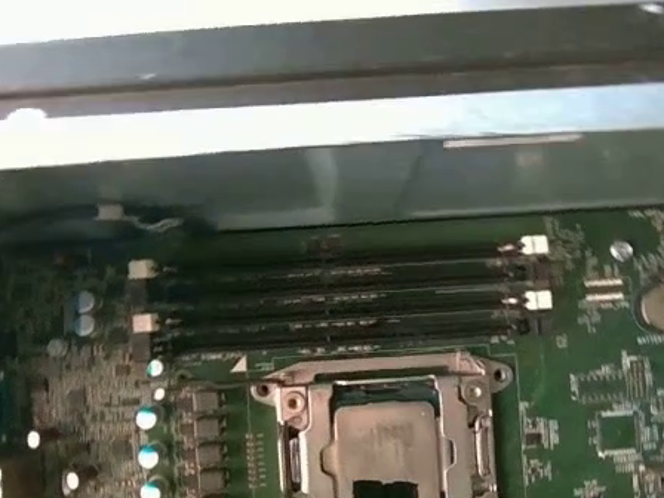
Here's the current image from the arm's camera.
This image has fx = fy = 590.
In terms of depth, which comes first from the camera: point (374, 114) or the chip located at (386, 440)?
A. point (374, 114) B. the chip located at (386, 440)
A
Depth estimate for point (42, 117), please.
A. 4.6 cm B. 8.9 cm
B
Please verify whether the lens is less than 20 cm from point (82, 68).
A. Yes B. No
A
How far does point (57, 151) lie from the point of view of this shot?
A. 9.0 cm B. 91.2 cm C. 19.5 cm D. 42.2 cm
A
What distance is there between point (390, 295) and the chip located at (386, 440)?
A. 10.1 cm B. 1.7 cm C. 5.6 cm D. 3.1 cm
C
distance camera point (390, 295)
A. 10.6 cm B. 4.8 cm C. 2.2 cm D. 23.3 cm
D
